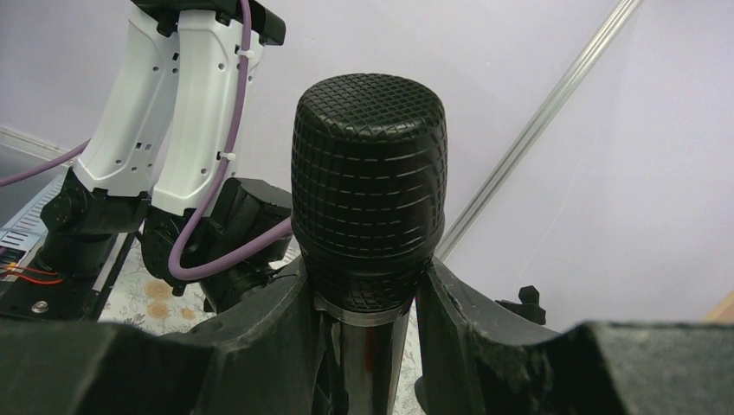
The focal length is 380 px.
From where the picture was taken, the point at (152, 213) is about 0.342 m away.
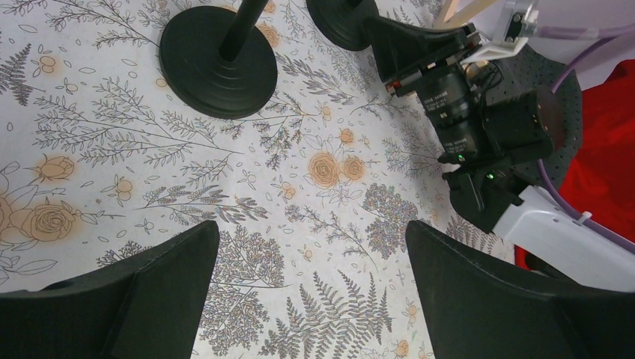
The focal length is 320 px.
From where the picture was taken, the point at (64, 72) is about 0.248 m away.
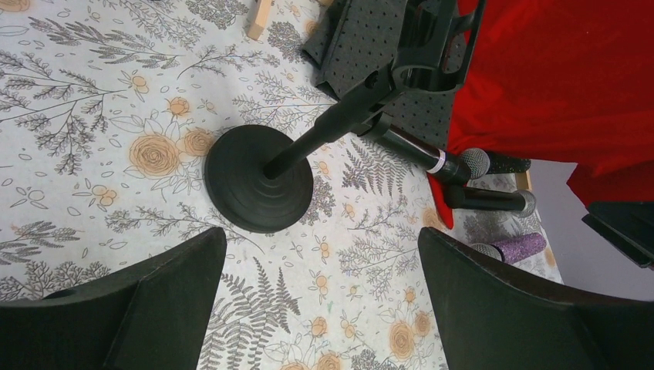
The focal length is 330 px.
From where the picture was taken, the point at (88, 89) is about 0.271 m away.
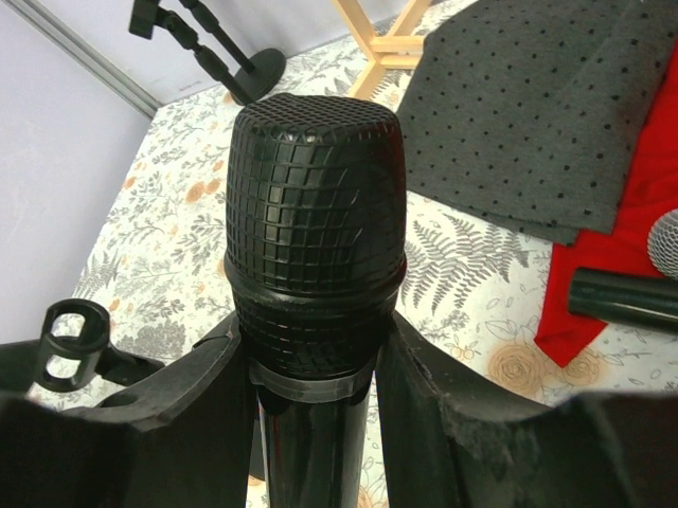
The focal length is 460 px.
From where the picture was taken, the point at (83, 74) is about 0.849 m away.
